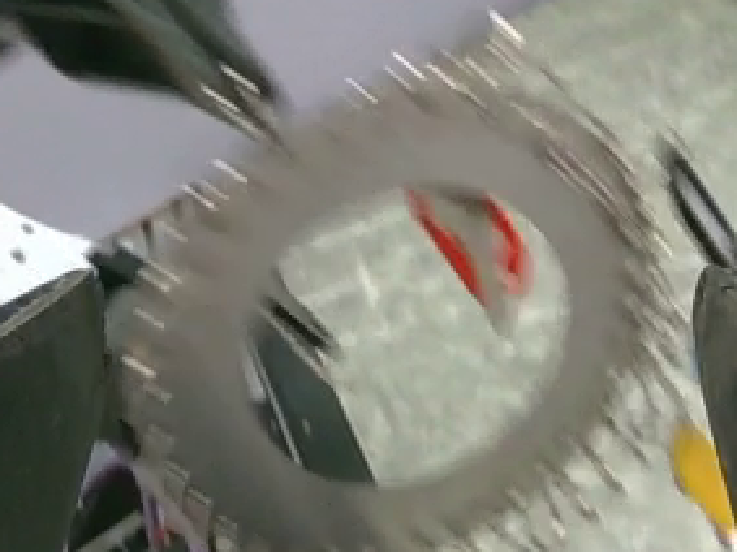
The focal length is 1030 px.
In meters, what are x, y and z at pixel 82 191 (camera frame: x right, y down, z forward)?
(-0.236, -0.071, 0.860)

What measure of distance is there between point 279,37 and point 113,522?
399mm

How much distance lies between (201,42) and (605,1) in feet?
2.152

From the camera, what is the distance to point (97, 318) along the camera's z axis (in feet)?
0.490

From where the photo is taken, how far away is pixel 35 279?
0.548 m

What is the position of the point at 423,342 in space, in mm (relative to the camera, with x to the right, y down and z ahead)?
(35, 40, 645)

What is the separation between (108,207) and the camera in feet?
2.872

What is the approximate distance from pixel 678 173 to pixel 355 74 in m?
0.333

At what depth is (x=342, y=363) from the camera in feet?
2.187

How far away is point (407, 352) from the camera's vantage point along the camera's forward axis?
646mm

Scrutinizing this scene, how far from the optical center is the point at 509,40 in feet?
2.751

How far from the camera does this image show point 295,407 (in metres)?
0.658

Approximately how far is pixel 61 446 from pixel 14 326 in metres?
0.021

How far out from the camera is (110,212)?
87.9 cm

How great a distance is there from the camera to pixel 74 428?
0.141 m

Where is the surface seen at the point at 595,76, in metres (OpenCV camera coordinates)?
(0.170, -0.149, 0.749)

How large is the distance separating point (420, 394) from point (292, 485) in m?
0.384
